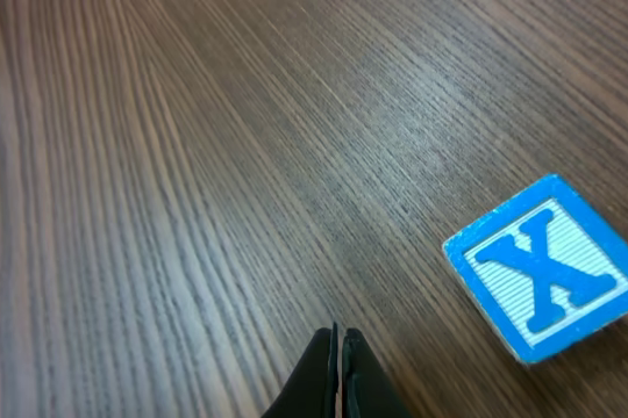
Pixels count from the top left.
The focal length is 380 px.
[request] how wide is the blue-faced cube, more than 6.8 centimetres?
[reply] no
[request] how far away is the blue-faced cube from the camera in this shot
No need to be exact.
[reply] The z-distance from the camera to the blue-faced cube is 7 centimetres.
